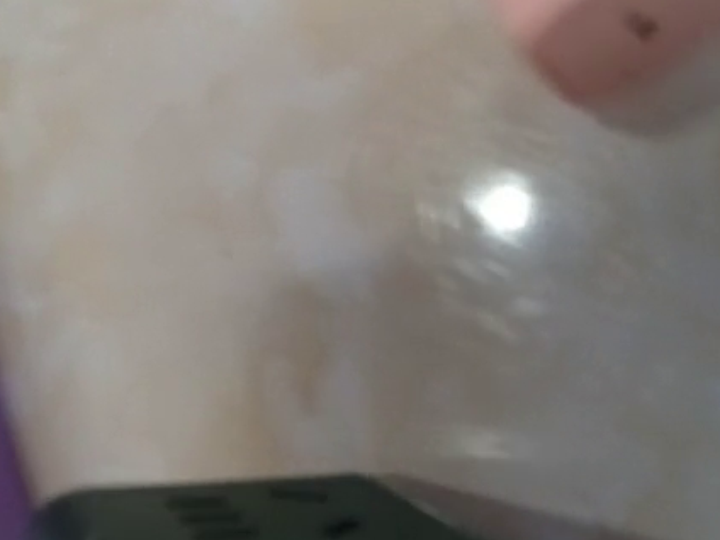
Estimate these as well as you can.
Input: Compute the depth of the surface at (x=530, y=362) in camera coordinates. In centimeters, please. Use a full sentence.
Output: From the viewpoint of this photo, the surface at (x=530, y=362) is 12.8 centimeters away.
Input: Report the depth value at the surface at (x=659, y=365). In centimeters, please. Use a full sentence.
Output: The distance from the camera to the surface at (x=659, y=365) is 12.0 centimeters.
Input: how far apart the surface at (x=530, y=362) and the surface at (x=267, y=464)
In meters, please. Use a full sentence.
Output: As the crow flies, the surface at (x=530, y=362) to the surface at (x=267, y=464) is 0.049 meters.
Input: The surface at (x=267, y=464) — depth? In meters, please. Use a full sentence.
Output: Looking through the camera, the surface at (x=267, y=464) is about 0.146 meters away.
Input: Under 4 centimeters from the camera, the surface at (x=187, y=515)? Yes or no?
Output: no
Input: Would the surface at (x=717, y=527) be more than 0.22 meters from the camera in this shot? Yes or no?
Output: no
